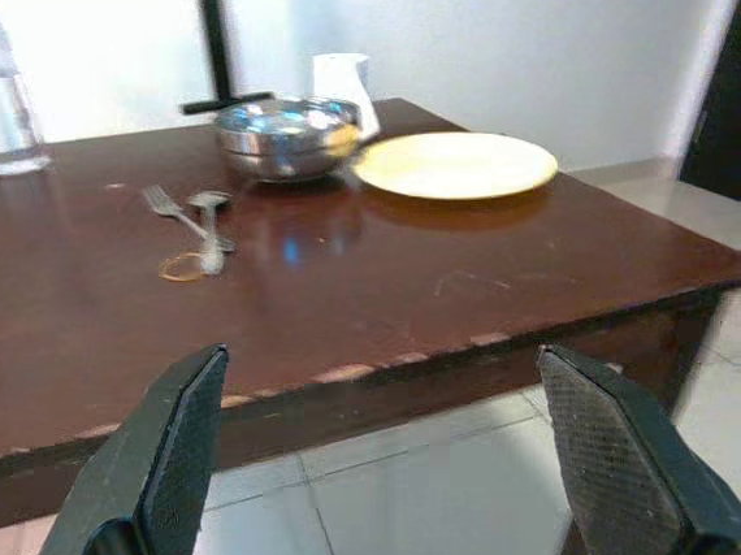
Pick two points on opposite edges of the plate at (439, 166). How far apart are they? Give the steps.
Real span ≈ 21.0 cm
Endpoints: (352, 166), (557, 166)
Span in the image = 557 − 352 = 205 px
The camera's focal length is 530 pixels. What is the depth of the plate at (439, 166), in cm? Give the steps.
Distance = focal length × real span ÷ span in the image = 530 × 21.0 ÷ 205 = 54.3 cm
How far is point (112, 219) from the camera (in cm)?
51.5
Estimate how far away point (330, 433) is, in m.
0.306
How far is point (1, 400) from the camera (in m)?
0.289
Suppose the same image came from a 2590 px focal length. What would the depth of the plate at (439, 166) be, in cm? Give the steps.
Distance = focal length × real span ÷ span in the image = 2590 × 21.0 ÷ 205 = 265.3 cm
